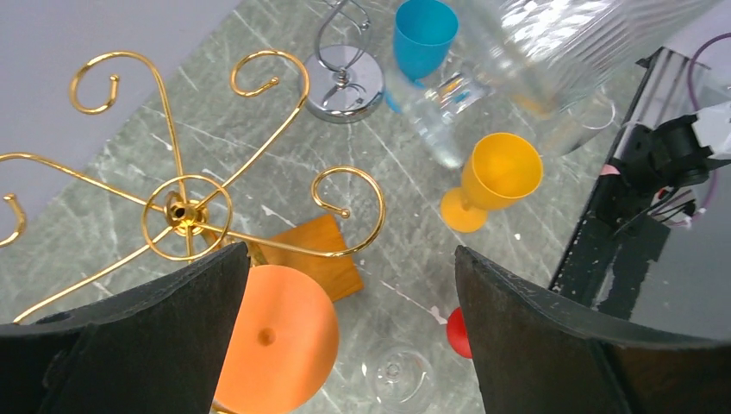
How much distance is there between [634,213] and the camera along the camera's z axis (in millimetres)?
582

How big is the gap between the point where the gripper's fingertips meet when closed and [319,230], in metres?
0.399

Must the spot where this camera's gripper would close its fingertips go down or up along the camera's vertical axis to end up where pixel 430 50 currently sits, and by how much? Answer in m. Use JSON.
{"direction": "up", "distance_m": 0.224}

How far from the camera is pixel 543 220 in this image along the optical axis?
586 millimetres

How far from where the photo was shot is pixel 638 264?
568 millimetres

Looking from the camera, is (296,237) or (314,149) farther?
(314,149)

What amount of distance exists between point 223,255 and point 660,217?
70.3cm

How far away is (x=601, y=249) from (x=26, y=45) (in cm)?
82.0

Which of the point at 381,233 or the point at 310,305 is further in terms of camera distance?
the point at 381,233

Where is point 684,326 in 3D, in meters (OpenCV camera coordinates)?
(0.475, 0.173, 0.545)

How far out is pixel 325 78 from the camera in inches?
24.51

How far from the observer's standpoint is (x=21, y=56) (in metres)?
0.437

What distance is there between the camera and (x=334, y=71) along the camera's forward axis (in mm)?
600

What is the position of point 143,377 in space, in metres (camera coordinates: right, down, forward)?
(-0.048, 0.037, 0.080)

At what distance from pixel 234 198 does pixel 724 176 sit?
2.660ft

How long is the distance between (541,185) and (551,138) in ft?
0.282

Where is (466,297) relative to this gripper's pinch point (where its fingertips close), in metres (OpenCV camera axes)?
(0.042, 0.014, -0.018)

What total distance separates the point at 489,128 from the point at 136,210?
57.9 cm

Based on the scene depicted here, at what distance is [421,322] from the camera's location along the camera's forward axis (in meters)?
0.531

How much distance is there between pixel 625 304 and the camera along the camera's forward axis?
1.801 feet

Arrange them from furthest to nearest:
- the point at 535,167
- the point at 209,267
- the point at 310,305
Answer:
the point at 535,167
the point at 310,305
the point at 209,267

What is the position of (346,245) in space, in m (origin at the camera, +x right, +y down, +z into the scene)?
(-0.028, 0.054, 0.558)

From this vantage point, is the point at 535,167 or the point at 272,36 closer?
the point at 535,167

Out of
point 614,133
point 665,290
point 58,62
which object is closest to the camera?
point 58,62

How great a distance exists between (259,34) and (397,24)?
29.5cm

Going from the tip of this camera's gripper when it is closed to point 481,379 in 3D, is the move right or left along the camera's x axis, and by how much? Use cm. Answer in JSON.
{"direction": "right", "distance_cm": 4.3}

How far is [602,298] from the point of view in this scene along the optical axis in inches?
21.64
